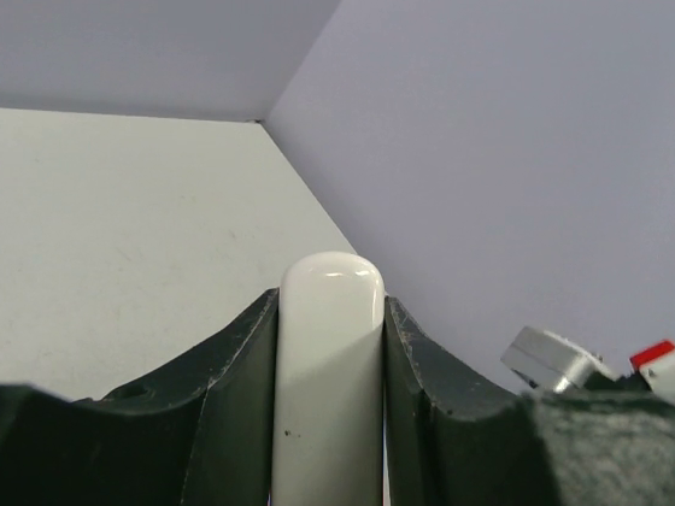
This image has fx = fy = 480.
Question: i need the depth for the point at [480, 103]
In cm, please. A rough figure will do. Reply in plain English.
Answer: In this image, the depth of the point at [480, 103] is roughly 72 centimeters.

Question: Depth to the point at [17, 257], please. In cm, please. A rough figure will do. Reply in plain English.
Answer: Measured from the camera, the point at [17, 257] is 49 centimeters away.

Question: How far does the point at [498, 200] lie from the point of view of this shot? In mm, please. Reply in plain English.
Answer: The z-distance from the camera to the point at [498, 200] is 732 millimeters.

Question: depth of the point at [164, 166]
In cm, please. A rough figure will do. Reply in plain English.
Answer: The z-distance from the camera to the point at [164, 166] is 70 centimeters.

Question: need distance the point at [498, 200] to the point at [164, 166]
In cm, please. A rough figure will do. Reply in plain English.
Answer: In the real scene, the point at [498, 200] and the point at [164, 166] are separated by 51 centimeters, point to point.

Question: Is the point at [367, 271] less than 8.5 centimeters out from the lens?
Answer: no

